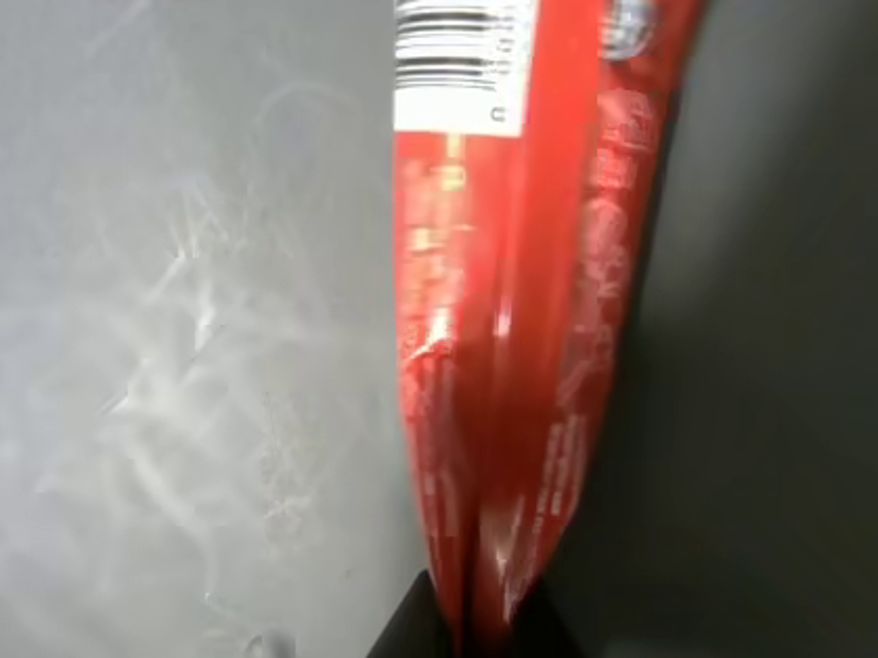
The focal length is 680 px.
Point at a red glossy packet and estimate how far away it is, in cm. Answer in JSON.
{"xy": [539, 70], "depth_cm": 7.2}
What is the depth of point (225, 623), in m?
0.097
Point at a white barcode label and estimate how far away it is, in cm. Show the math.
Position in the image: (466, 30)
Edges: (397, 62), (531, 62)
Size in pixels = 531 - 397 = 134 px
True size ≈ 1.5 cm
Depth = focal length * true size / size in pixels = 680 * 1.5 / 134 = 7.6 cm
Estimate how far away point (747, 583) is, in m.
0.096
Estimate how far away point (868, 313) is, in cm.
8.6
